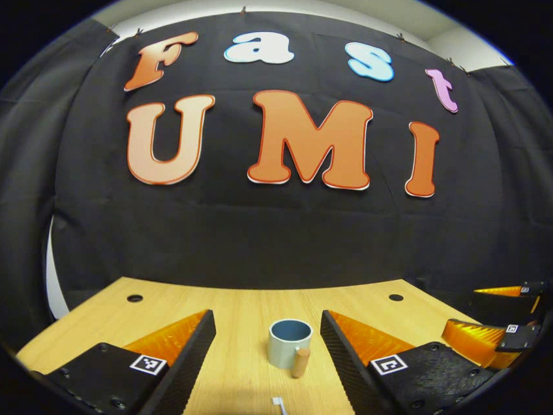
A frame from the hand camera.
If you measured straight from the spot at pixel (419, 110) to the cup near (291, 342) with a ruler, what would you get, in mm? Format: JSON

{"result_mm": 1014}

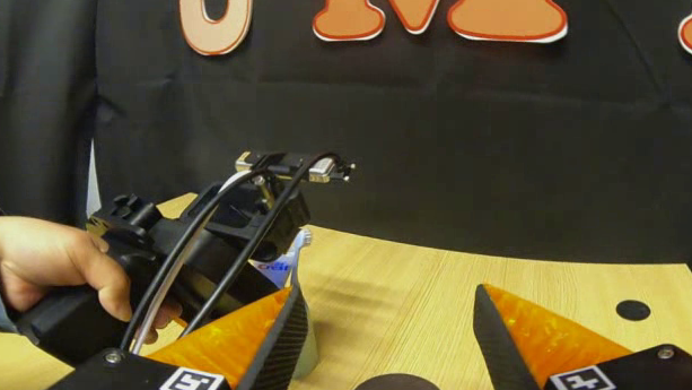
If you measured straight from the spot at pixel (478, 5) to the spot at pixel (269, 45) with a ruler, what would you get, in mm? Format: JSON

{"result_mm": 372}

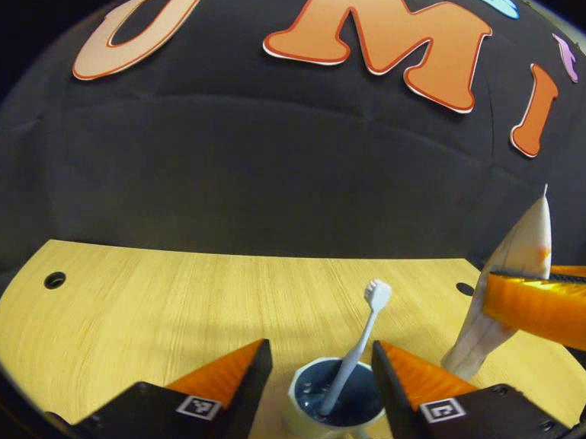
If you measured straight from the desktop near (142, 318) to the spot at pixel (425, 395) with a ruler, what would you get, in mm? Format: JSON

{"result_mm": 346}

